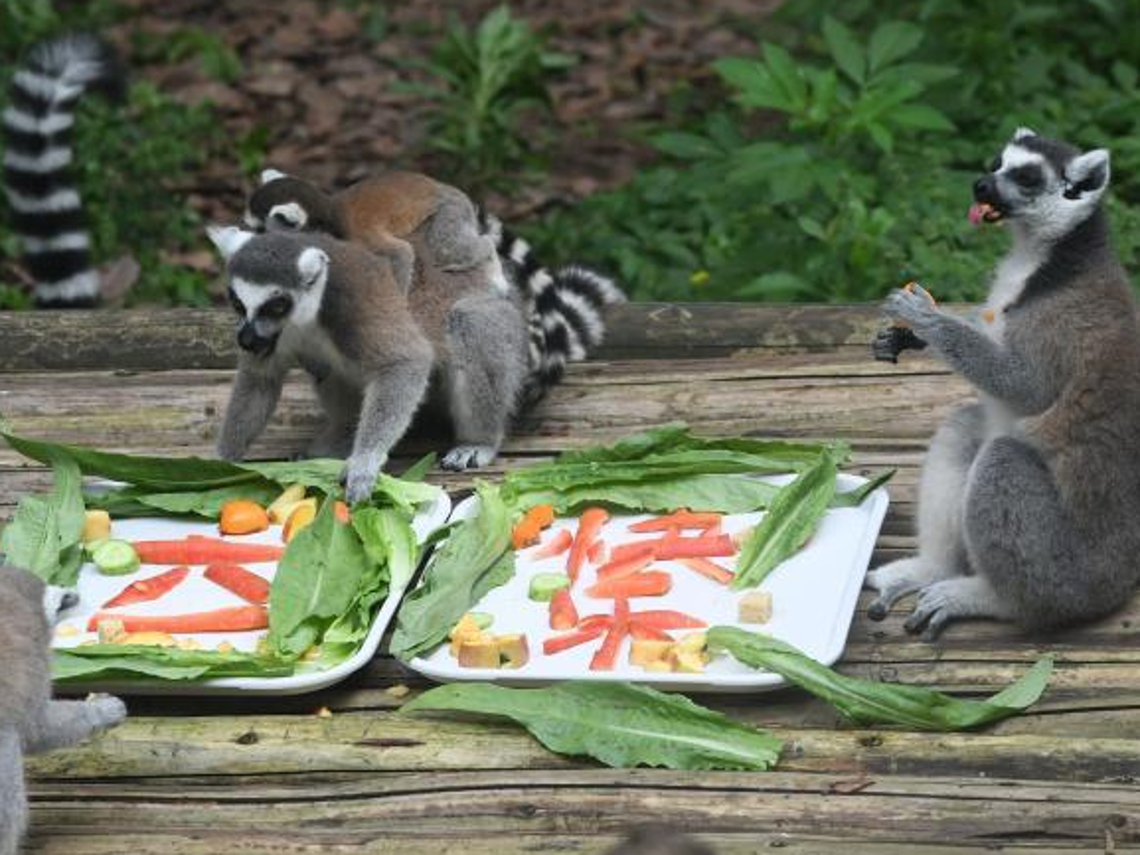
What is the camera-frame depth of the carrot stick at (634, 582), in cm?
492.2
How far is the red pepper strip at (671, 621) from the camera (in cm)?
473.8
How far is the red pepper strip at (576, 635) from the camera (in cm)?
471.5
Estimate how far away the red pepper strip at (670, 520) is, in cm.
524.6
